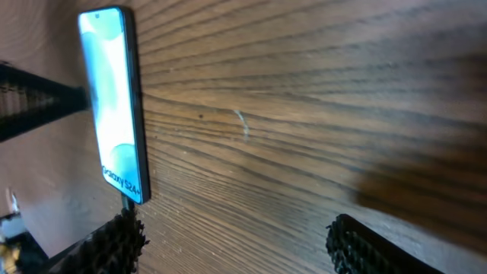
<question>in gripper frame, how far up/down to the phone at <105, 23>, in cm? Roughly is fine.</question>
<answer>7 cm up.</answer>
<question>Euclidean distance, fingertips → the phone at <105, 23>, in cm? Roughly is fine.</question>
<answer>18 cm.</answer>
